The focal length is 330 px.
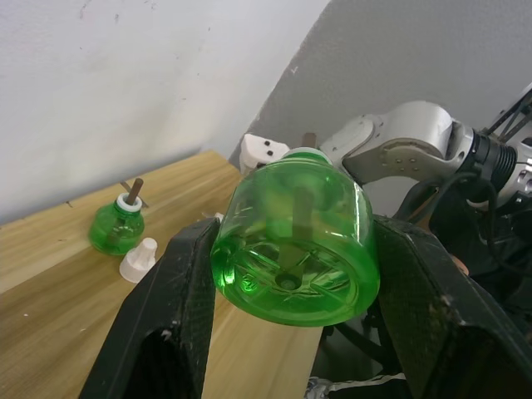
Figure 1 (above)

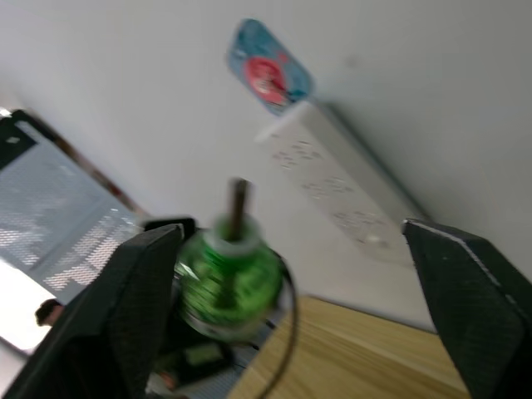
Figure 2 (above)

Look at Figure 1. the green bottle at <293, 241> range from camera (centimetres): 8
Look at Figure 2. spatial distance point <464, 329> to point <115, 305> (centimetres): 8
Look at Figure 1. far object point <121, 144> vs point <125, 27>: point <121, 144>
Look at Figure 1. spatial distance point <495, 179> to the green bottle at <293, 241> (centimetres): 27
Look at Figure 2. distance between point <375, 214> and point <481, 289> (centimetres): 20
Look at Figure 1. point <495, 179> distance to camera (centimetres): 27
